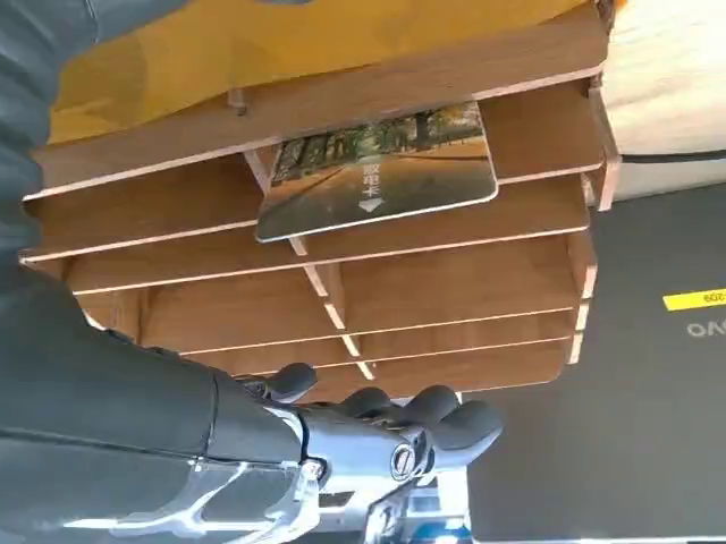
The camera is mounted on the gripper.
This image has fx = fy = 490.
- Looking at this photo, what's the depth of the point at (393, 372) in millimeters? Roughly is fine. Just the number.
= 254
- Looking at this photo, what's the depth of the point at (513, 177) in millimeters? Roughly is fine. Just the number.
= 144
- Looking at this photo, what's the depth of the point at (456, 367) in millimeters? Roughly is fine. Just the number.
= 248
- Looking at this photo, what's the depth of the point at (416, 355) in millimeters? Roughly is fine. Just the number.
= 235
- Looking at this photo, what's the depth of the point at (125, 283) in millimeters? Roughly is fine. Just the number.
= 194
